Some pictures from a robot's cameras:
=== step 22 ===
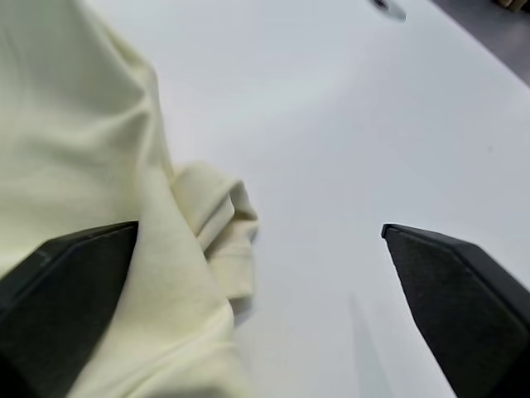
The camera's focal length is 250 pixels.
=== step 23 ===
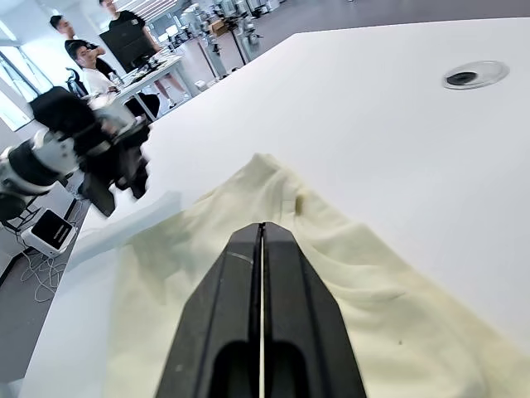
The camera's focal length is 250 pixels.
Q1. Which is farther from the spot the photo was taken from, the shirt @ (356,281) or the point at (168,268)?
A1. the point at (168,268)

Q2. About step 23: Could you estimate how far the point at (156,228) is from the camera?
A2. 30.5 cm

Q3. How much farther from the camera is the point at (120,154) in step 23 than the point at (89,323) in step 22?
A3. 20.2 cm

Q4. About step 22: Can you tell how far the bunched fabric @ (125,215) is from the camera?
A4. 9.8 cm

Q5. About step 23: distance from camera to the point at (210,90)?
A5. 73.8 cm

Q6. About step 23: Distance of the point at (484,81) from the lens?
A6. 24.9 cm

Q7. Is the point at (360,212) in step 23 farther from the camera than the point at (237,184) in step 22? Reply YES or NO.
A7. YES

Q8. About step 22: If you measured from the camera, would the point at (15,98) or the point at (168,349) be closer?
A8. the point at (168,349)

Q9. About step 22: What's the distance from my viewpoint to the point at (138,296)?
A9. 8.3 cm

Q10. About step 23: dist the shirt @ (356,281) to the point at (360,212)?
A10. 6.6 cm

